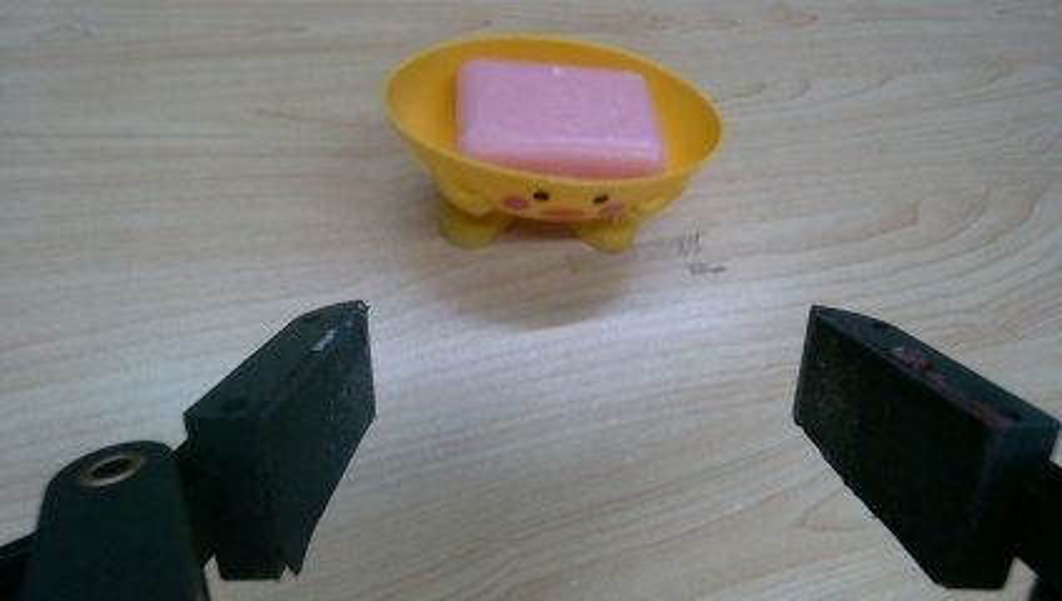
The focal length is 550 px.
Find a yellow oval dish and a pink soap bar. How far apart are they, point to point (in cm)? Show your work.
Yellow oval dish: pixel (477, 184), depth ≈ 18.6 cm
Pink soap bar: pixel (554, 118), depth ≈ 19.5 cm
Difference across the image ≈ 3.7 cm
Depth difference = 19.5 - 18.6 = 0.9 cm
Straight-line distance = √(difference across the image² + depth difference²) = √(3.7² + 0.9²) = 3.8 cm
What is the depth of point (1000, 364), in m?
0.251
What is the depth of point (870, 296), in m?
0.256
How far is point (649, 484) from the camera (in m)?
0.195
